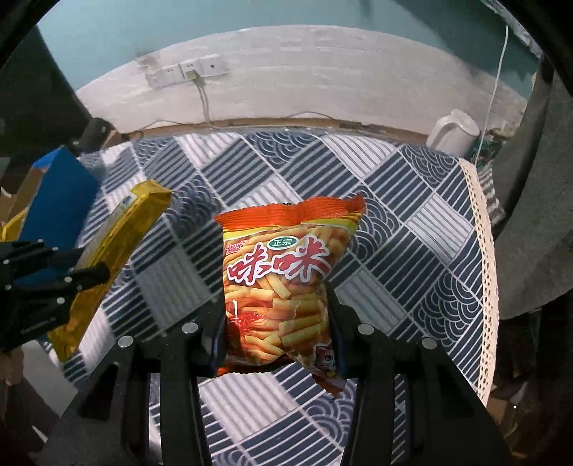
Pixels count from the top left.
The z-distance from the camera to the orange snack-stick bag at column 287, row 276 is 8.6 cm.
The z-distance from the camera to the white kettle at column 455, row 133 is 46.5 cm.
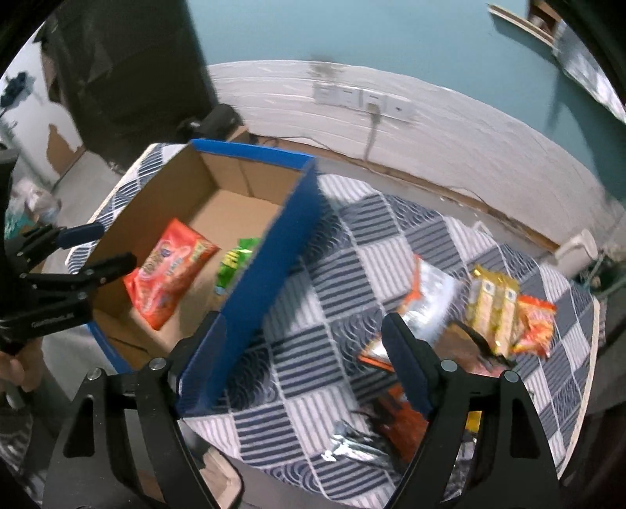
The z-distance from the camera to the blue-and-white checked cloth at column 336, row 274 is 29.3 cm.
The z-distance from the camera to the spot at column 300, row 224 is 28.3 cm.
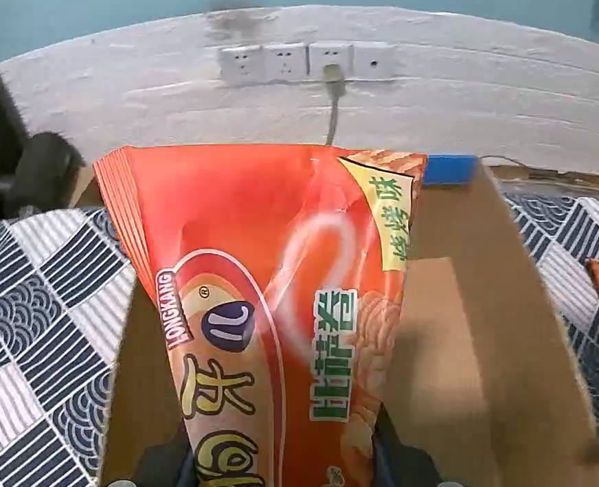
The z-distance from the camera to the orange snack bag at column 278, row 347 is 9.9 cm.
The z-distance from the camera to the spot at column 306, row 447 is 9.3 cm.
